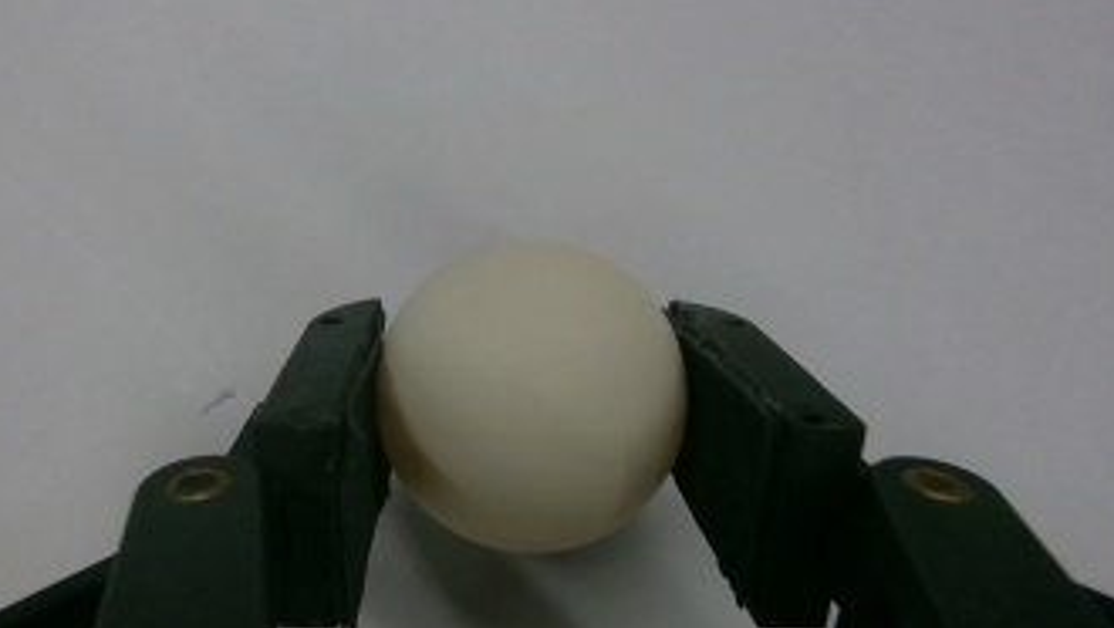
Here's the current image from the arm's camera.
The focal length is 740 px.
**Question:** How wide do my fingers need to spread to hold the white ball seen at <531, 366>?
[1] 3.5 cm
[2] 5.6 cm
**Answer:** 1

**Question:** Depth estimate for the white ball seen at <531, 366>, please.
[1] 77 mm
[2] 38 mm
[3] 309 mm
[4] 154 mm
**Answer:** 1

